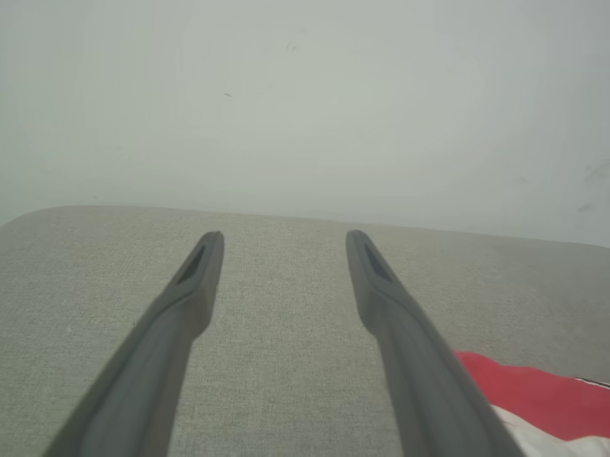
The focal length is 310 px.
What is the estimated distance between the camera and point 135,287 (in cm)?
31.1

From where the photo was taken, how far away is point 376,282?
8.1 cm

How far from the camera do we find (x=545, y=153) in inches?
26.94

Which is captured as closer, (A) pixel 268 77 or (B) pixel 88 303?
(B) pixel 88 303

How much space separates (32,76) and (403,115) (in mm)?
692

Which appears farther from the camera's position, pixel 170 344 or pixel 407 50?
pixel 407 50

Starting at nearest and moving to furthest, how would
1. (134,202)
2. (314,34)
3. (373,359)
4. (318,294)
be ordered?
(373,359) < (318,294) < (314,34) < (134,202)

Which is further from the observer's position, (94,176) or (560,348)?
(94,176)

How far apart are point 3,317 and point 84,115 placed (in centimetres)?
44.6

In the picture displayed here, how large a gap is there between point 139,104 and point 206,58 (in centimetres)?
15.4

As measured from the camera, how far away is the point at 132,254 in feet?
1.184

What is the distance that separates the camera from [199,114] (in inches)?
22.75

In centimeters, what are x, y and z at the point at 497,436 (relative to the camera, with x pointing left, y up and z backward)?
(-3.1, -3.4, -5.1)

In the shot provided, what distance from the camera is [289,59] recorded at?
544mm

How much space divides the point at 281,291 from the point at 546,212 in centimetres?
75.4

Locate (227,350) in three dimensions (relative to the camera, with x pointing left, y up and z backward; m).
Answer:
(0.064, -0.101, -0.261)

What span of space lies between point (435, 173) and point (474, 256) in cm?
27.3

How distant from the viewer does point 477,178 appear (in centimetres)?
69.7

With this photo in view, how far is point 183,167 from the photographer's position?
2.053ft

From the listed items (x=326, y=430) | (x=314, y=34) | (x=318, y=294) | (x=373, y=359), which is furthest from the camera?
(x=314, y=34)

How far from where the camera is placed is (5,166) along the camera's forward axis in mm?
595

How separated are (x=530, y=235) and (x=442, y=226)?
245 millimetres

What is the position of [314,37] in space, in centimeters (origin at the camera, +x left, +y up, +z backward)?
(-1.6, 33.4, -53.1)
